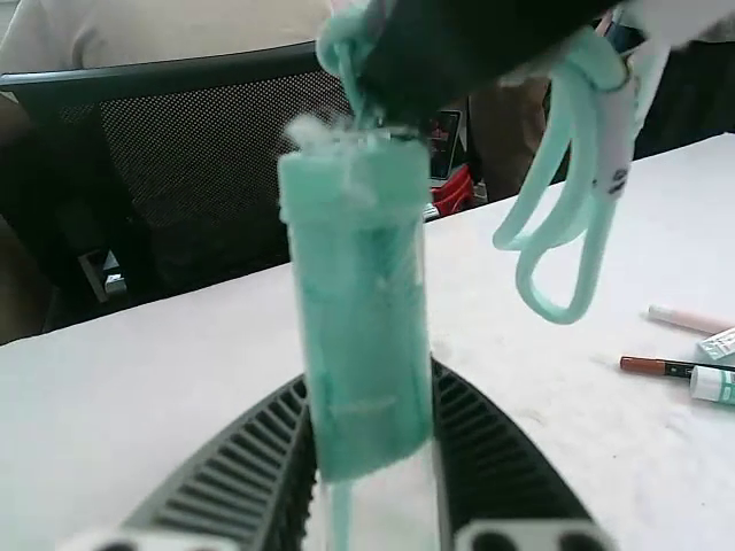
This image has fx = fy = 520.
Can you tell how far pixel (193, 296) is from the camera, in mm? 476 mm
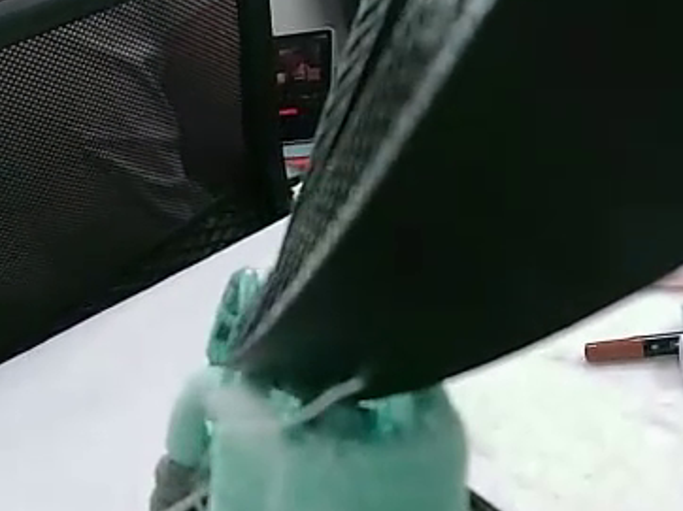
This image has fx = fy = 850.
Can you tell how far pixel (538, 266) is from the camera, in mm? 69 mm
